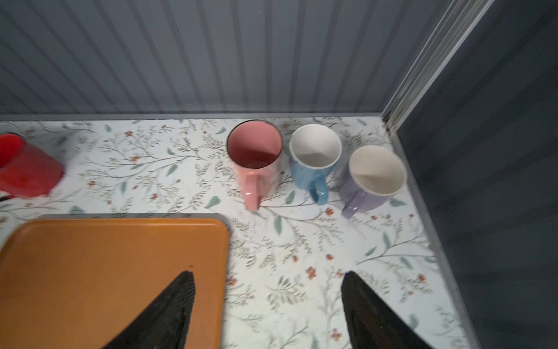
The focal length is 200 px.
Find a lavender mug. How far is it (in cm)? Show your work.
Pixel: (369, 193)
Edges: (357, 149), (379, 205)
Apparent size = sqrt((379 - 357)^2 + (205 - 149)^2) = 60 px
Actual size: about 9.2 cm
Distance = focal length * actual size / apparent size = 200 * 9.2 / 60 = 30.7 cm
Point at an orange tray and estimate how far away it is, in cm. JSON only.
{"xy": [86, 272], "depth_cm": 31.5}
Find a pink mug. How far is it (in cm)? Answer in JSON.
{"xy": [254, 141], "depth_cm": 34.7}
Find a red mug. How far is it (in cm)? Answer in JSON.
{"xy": [39, 167], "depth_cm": 36.1}
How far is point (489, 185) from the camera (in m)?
0.288
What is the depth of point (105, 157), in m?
0.428
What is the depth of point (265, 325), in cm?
28.3
